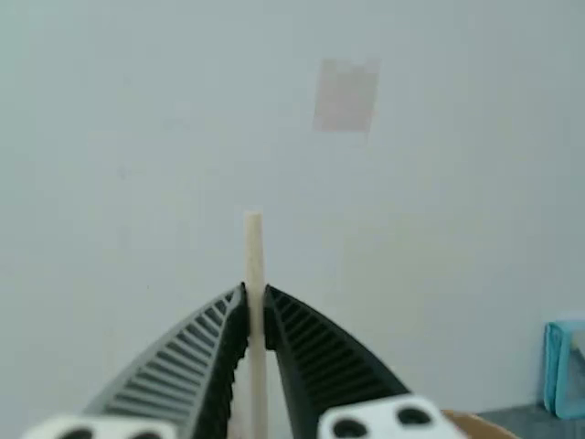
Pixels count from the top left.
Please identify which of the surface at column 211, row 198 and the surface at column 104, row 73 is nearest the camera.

the surface at column 104, row 73

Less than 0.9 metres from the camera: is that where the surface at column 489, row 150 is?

yes

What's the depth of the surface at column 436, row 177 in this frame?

~0.407 metres

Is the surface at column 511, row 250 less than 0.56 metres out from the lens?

yes

